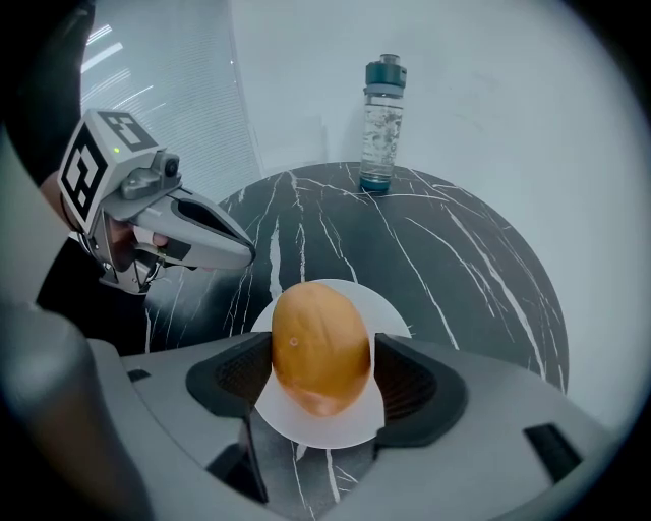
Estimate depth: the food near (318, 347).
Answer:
~7.1 centimetres
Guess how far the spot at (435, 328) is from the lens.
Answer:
~13.6 centimetres
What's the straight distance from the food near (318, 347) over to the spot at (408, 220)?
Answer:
~25.8 centimetres
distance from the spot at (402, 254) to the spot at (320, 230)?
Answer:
~12.6 centimetres
